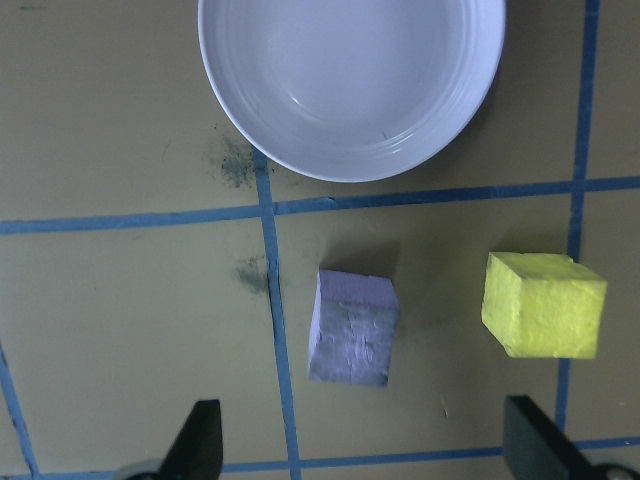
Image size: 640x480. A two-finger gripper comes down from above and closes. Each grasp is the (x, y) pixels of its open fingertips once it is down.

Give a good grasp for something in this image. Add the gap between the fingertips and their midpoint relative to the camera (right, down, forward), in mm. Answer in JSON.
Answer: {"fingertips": [[502, 352], [528, 245]], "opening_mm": 87, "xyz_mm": [143, 48, 348]}

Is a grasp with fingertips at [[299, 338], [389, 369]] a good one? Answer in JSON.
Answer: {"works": true}

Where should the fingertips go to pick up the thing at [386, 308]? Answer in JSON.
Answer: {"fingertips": [[301, 318], [400, 331]]}

